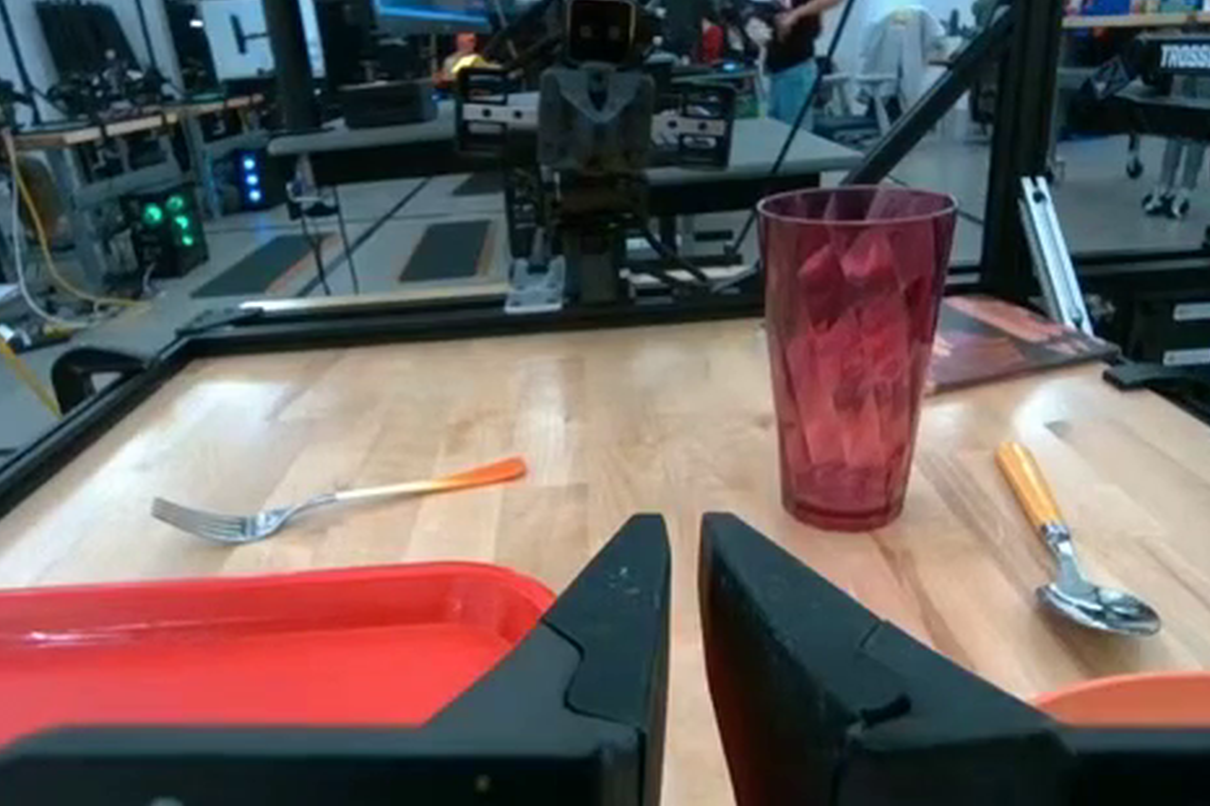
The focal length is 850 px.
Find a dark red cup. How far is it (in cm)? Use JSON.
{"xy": [854, 240], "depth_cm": 36.8}
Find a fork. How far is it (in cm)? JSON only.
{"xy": [230, 529], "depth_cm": 47.1}
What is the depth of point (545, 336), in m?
0.764
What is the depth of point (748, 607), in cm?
8.0
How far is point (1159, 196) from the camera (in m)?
4.392
